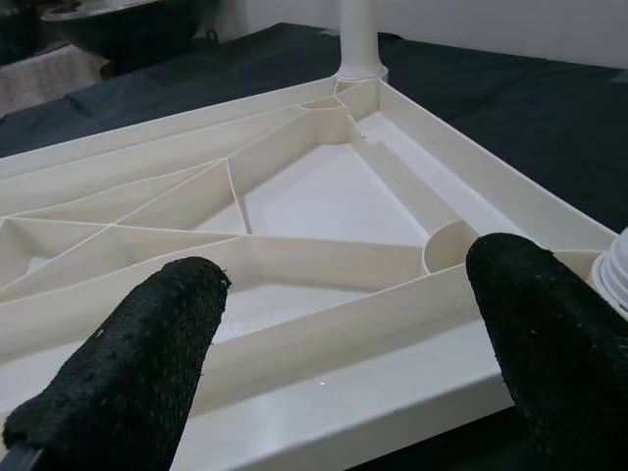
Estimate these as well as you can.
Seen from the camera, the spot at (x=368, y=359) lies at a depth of 16 centimeters.
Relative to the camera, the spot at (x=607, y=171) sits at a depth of 26 centimeters.
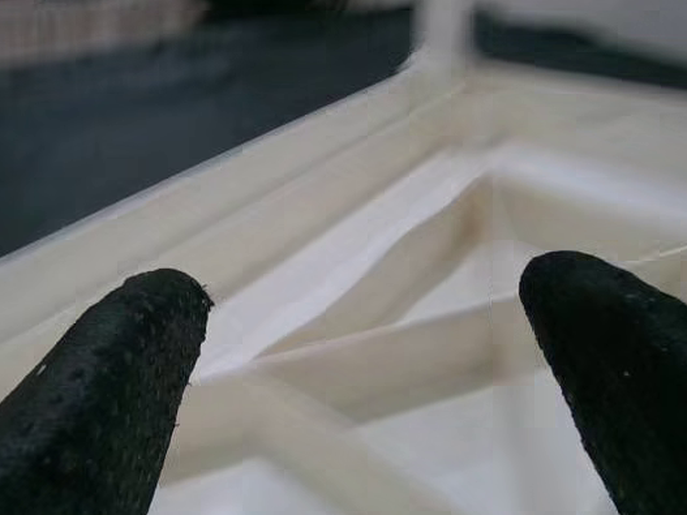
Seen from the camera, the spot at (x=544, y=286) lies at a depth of 9 centimeters.
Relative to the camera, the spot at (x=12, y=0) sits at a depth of 91 centimeters.
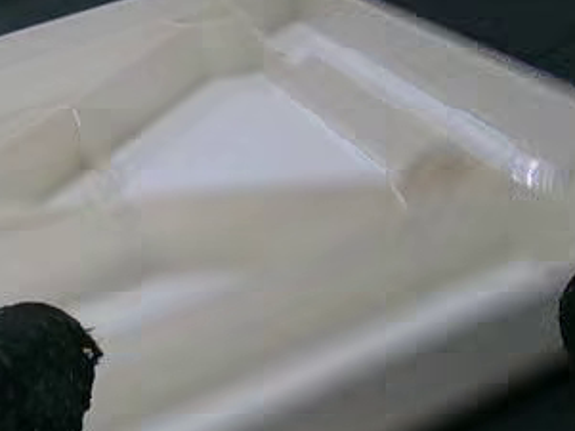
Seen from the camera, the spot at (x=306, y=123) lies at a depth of 34 centimeters.
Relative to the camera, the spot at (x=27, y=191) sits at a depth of 31 centimeters.
